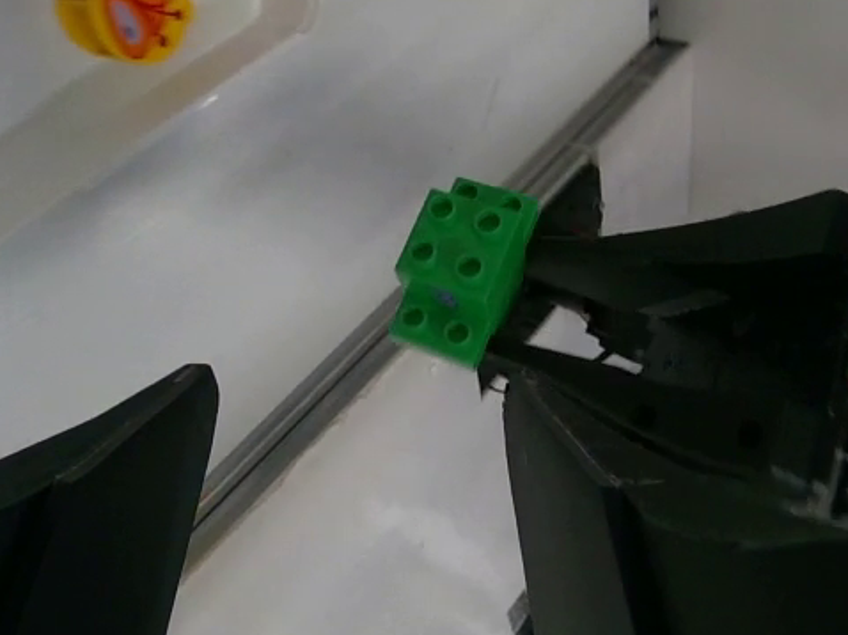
### The white tray at pixel (0, 121) is the target. Which way does the green lego at pixel (462, 263) have to move in the image to reach it, right or left?
left

### Considering only the vertical axis of the image, is the green lego at pixel (462, 263) down or up from the white tray at pixel (0, 121)?
down

